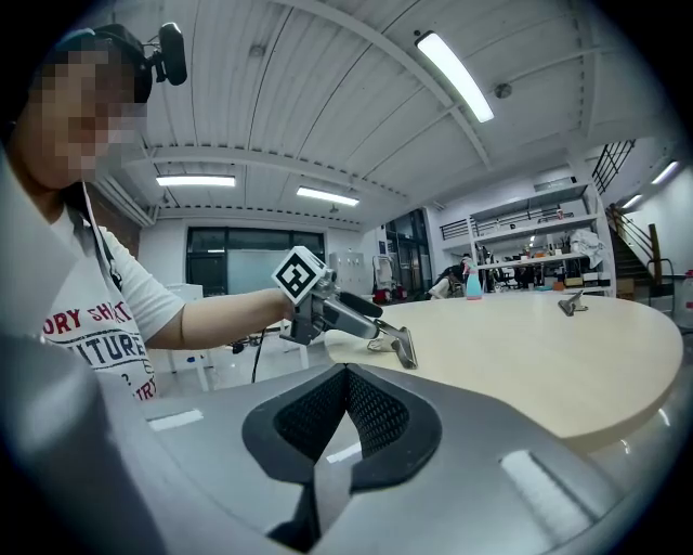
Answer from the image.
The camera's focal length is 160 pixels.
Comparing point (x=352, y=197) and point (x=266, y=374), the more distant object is point (x=352, y=197).
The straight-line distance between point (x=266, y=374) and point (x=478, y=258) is 3.21 metres.
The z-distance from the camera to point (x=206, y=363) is 1.59 metres.
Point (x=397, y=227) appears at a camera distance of 5.07 metres.
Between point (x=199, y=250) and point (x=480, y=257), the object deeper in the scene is point (x=199, y=250).
